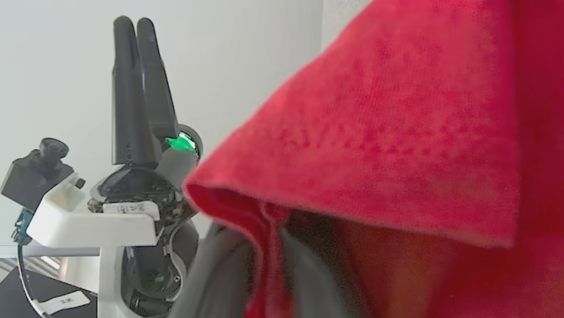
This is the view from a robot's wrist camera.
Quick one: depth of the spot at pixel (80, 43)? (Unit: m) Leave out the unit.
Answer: 0.644
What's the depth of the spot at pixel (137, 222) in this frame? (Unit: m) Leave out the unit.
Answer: 0.231
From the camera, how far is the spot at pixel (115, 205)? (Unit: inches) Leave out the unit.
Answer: 9.2
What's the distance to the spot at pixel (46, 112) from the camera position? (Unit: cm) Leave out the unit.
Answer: 66.9
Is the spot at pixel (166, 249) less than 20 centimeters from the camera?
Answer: Nope.
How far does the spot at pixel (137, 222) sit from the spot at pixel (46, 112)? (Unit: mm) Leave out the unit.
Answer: 550
